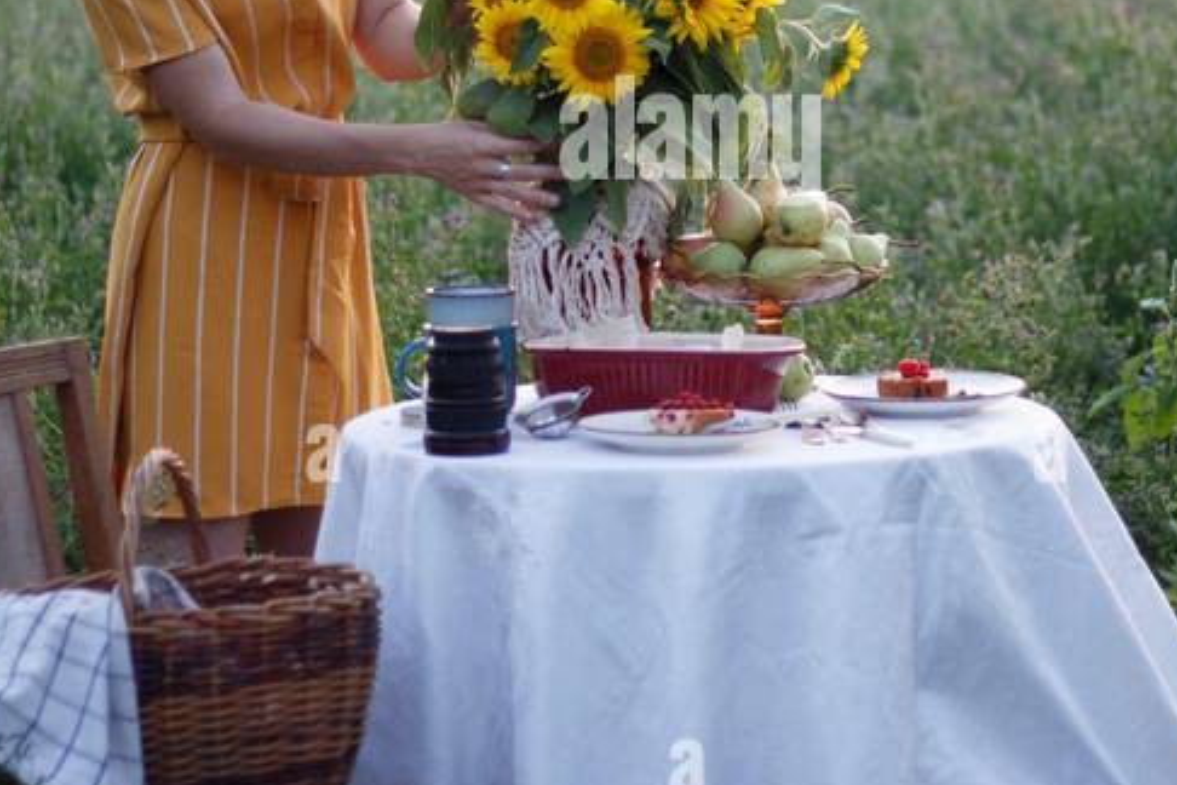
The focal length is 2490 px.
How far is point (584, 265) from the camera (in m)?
4.281
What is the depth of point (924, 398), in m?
4.457
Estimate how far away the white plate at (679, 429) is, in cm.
403.1
